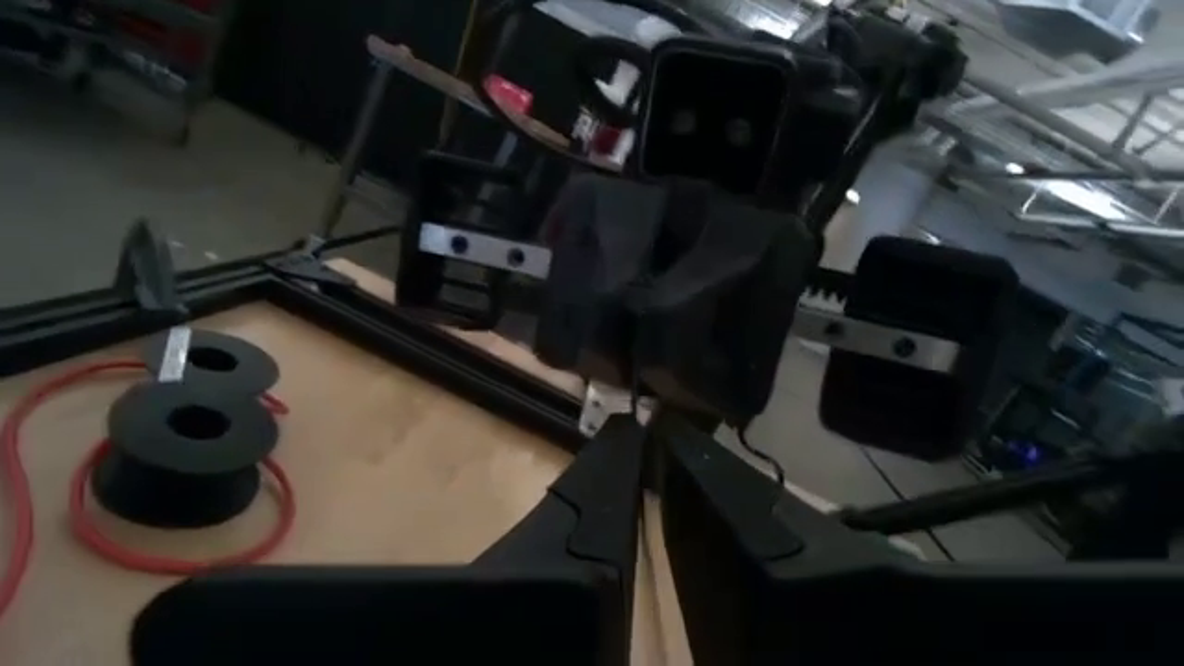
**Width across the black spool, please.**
6.7 centimetres

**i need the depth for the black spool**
26.0 centimetres

